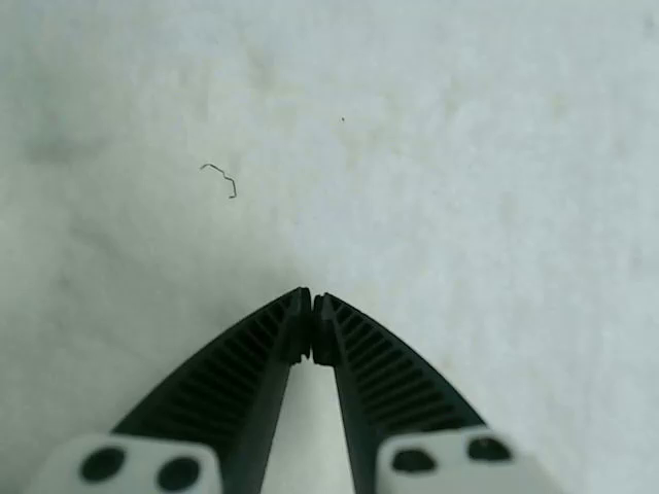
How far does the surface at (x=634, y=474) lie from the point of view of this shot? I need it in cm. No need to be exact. Its depth is about 13 cm.
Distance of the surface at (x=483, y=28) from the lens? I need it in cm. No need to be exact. Approximately 15 cm.
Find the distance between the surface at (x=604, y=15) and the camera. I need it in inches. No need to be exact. Approximately 6 in.
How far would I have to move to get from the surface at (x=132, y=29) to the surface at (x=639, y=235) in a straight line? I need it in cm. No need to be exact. Roughly 17 cm in a straight line.
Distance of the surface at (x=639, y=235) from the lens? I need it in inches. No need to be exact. Around 6 in.
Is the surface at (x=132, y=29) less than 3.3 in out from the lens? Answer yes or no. No
